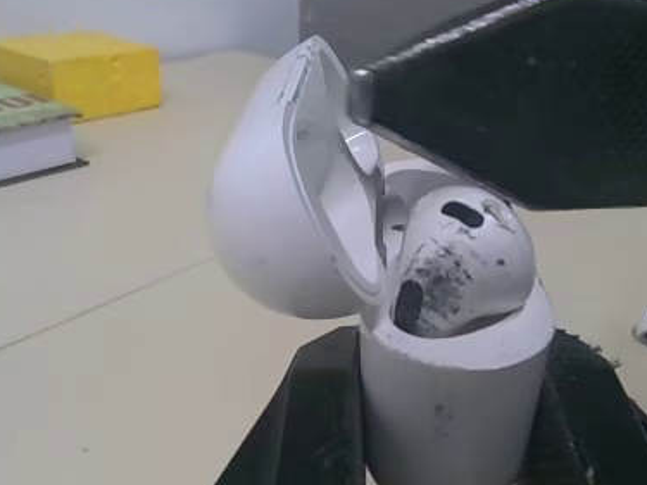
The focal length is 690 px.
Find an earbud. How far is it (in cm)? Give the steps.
Location: (466, 270)
Endpoints: (397, 262), (533, 262)
Size in the image = 533 − 397 = 136 px
True size ≈ 1.4 cm
Distance from the camera = focal length × true size ÷ size in the image = 690 × 1.4 ÷ 136 = 7.1 cm
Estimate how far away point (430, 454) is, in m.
0.07
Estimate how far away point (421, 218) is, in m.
0.07
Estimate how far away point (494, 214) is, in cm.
7.2
